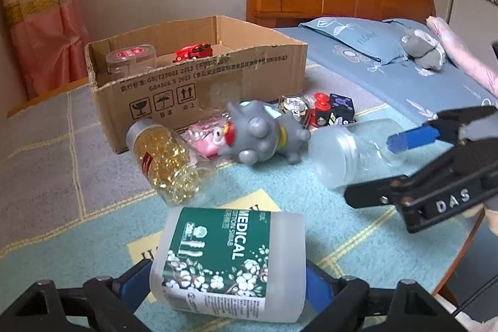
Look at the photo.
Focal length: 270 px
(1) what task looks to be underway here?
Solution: Picking up containers, probably to tidy up
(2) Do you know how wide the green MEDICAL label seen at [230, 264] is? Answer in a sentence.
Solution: I'd say 0.078 m.
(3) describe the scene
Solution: Several containers and small toys lie on a blue and grey quilted cover, with an open cardboard box behind them and pillows at the upper right. A black gripper at the bottom is around a white container with a green label. Another black gripper marked DAS reaches in from the right next to a clear container.
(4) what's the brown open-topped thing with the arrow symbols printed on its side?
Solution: It's an open cardboard box.
